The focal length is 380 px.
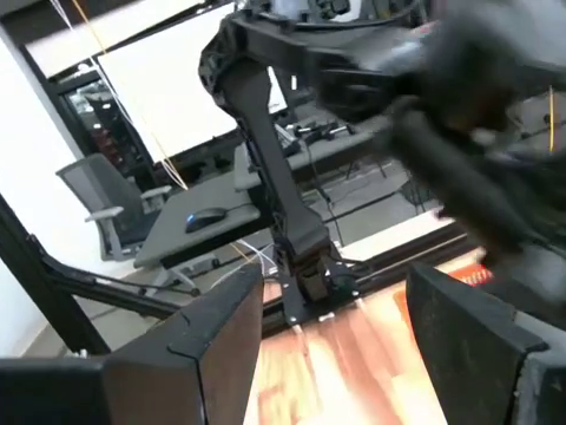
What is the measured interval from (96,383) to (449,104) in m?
0.23

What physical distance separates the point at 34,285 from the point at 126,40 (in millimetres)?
2896

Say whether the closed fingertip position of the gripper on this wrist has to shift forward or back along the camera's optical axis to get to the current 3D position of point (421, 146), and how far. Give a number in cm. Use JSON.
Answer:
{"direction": "forward", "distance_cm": 13.1}

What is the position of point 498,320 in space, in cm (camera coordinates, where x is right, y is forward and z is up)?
(3.9, 6.7, -2.0)

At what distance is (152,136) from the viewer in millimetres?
3015

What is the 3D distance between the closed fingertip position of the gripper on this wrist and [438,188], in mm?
161

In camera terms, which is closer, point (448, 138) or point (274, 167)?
point (448, 138)

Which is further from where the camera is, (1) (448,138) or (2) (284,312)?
(2) (284,312)

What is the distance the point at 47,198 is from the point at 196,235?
2.52 meters

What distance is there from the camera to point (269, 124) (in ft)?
1.64

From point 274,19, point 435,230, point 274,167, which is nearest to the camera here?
point 274,19

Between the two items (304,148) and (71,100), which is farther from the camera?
(71,100)

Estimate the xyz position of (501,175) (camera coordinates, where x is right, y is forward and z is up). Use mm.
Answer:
(134, 226, 23)

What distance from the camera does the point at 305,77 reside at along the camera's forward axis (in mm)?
305

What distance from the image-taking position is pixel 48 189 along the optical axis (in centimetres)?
303.2

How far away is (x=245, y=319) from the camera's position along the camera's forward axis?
82mm

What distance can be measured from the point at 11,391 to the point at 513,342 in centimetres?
6.7

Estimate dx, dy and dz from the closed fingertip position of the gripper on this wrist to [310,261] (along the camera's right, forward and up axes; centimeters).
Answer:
(2.8, 49.3, -5.9)

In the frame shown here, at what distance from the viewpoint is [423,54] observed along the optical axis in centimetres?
22.3

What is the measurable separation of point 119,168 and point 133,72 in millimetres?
925

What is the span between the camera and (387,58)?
25.6cm

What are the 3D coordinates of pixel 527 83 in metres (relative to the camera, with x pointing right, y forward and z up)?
(0.121, 0.180, 0.064)

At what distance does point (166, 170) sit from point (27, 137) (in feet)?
3.54

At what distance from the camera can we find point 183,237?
3.434 feet

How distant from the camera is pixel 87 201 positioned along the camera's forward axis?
2643 mm

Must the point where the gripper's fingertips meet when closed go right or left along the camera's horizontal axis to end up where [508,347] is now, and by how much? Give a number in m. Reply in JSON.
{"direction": "right", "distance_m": 0.020}

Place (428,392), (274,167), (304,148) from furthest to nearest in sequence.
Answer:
1. (304,148)
2. (274,167)
3. (428,392)
